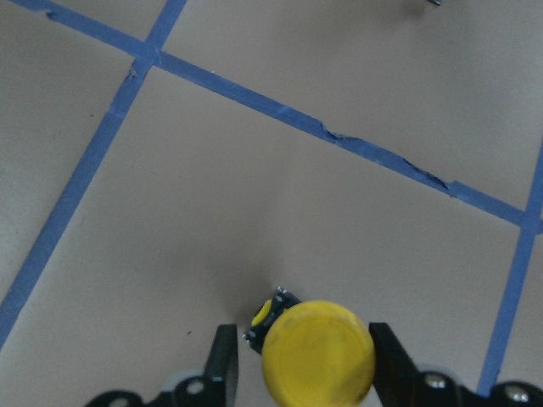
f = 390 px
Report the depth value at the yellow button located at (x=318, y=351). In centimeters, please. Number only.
13.8
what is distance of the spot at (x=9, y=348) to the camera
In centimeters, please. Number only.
18.7
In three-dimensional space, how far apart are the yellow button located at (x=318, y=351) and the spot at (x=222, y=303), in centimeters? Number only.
7.6
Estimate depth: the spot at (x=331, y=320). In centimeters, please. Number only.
13.9
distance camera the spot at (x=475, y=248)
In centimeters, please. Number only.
22.2
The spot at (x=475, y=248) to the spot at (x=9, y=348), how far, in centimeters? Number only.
24.6
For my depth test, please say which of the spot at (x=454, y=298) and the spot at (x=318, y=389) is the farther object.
spot at (x=454, y=298)
